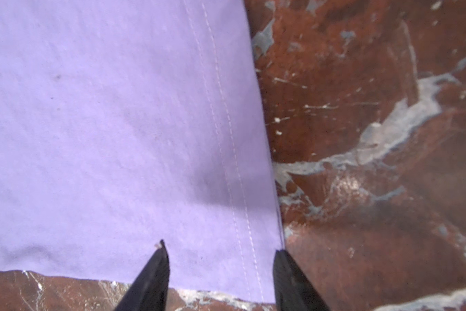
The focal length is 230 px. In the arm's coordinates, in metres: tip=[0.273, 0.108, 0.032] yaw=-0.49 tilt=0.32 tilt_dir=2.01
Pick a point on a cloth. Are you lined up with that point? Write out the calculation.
Cloth: at (83, 143)
Spot straight below the gripper: (228, 220)
Offset right in the image ≈ -0.078 m
Offset up in the image ≈ 0.033 m
Image right, in the arm's axes = (cos(yaw), sin(yaw)) = (cos(-0.49), sin(-0.49)) = (0.882, -0.471)
Image up, in the arm's axes = (-sin(yaw), cos(yaw)) = (0.471, 0.882)
Move = offset right × image right + offset up × image up = -0.078 × (0.882, -0.471) + 0.033 × (0.471, 0.882) = (-0.053, 0.066) m
Goal = tip + move = (0.273, 0.108) + (-0.053, 0.066) = (0.220, 0.174) m
Distance to move = √((-0.053)² + 0.066²) = 0.085 m
Lined up (within 0.02 m)? 0.085 ≥ 0.02, so no
